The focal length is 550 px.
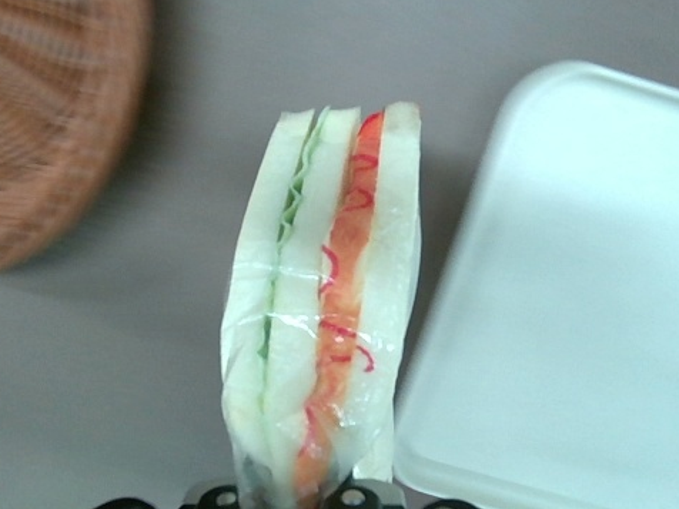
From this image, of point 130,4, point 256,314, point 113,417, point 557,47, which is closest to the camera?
point 256,314

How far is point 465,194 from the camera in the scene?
0.296 m

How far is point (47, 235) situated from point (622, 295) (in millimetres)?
300

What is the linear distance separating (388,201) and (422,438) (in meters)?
0.233

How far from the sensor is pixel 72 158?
0.841ft

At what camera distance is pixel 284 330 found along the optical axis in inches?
5.36

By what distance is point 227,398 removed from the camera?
0.132 meters

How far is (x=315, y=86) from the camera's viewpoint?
0.287 meters

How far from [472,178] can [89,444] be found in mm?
313

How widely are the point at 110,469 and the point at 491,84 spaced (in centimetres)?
35.5

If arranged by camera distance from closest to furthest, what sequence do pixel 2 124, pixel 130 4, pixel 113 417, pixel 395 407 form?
pixel 130 4 → pixel 2 124 → pixel 395 407 → pixel 113 417

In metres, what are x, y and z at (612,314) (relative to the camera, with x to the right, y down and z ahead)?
(0.153, 0.034, 0.305)

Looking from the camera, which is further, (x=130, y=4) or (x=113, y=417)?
(x=113, y=417)

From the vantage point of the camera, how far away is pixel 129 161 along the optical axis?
1.017ft

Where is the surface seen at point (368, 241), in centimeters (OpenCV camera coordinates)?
(0.8, -0.3, 15.0)

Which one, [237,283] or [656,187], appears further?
[656,187]

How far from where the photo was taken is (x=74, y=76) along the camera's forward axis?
28.4cm

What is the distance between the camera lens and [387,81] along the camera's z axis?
28.2cm

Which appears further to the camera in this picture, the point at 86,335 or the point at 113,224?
the point at 86,335

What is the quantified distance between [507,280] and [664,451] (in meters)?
0.151

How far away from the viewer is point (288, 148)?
175mm

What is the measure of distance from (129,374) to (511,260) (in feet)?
0.820

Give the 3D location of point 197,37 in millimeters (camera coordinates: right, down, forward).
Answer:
(-72, -109, 285)
